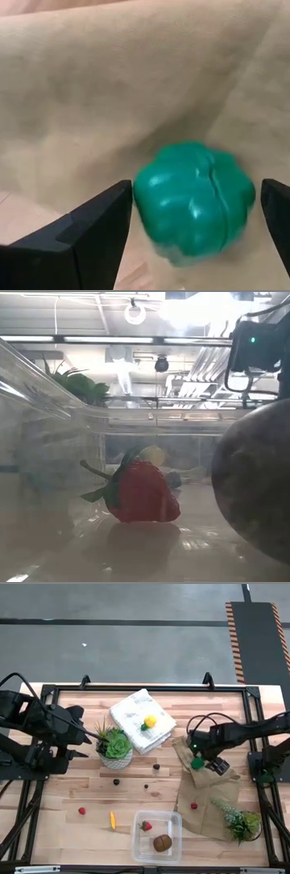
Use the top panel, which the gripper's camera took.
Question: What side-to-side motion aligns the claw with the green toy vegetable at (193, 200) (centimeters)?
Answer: 0.4 centimeters left

